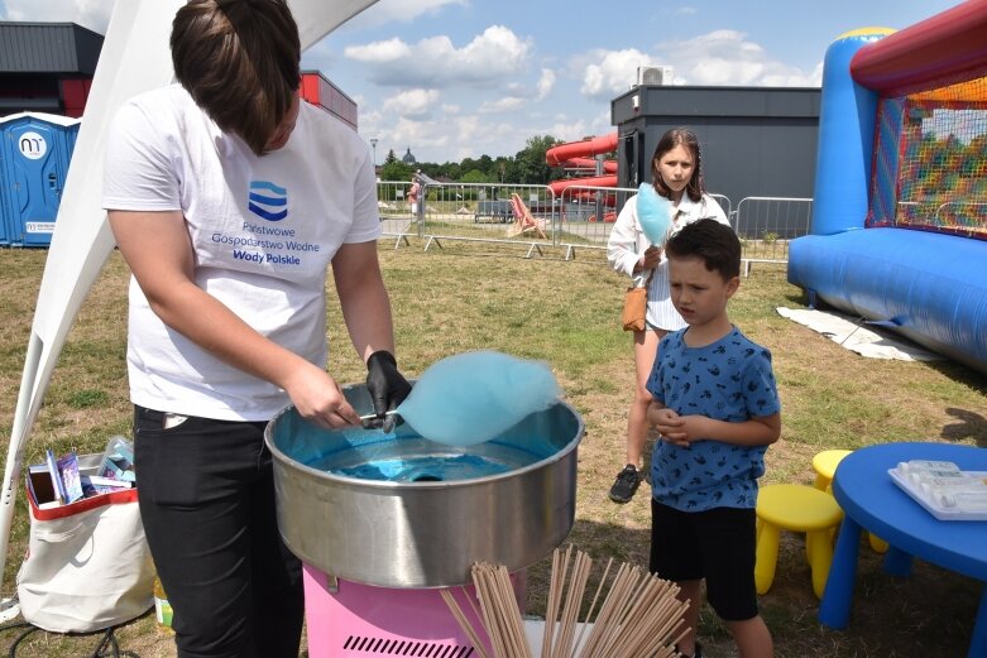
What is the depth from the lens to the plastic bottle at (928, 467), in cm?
243.0
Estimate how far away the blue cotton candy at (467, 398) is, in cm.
132.3
